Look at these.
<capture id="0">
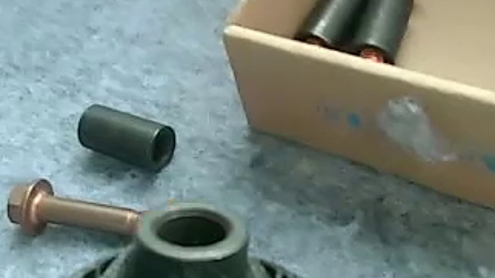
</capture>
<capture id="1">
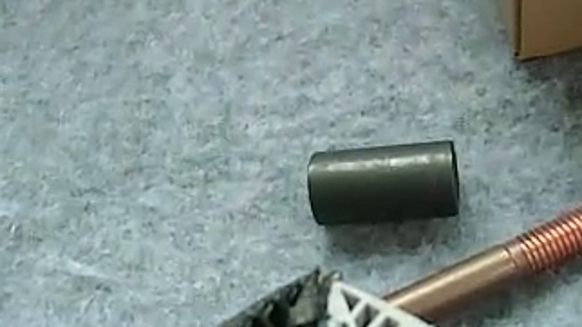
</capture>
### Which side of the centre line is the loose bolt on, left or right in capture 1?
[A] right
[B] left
[A] right

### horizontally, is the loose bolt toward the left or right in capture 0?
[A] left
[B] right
[A] left

